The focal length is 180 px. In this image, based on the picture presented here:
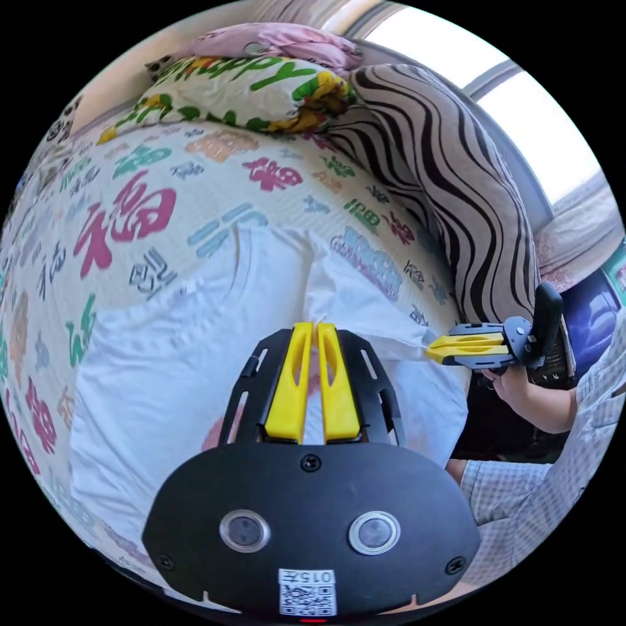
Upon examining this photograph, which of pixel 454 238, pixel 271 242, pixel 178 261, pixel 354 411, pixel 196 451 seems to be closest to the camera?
pixel 354 411

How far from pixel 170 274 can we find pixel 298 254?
6.83 inches

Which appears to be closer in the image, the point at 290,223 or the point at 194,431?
the point at 194,431

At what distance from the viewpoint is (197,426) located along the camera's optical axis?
14.9cm

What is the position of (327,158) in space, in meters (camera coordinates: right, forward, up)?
(0.033, 0.394, 0.455)

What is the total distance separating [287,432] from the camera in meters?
0.060

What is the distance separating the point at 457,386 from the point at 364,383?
1.389 ft

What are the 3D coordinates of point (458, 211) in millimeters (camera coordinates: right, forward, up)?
(301, 274, 229)

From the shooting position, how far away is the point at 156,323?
15.8cm

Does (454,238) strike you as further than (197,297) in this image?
Yes

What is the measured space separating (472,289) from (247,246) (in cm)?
49.0

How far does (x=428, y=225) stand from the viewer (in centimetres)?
48.0

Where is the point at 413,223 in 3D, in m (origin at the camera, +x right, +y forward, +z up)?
(0.307, 0.481, 0.302)

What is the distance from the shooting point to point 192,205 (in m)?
0.207

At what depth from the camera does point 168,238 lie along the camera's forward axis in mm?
183

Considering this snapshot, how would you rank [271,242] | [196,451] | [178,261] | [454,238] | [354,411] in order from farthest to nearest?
1. [454,238]
2. [271,242]
3. [178,261]
4. [196,451]
5. [354,411]

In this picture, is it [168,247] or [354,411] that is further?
[168,247]

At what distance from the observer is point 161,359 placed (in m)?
0.151

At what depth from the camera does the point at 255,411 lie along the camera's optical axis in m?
0.066

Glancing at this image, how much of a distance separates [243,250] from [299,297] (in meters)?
0.098

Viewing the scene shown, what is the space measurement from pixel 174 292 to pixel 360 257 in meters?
0.293

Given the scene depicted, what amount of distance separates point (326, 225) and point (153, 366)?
1.076 ft

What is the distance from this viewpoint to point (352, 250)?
12.22 inches
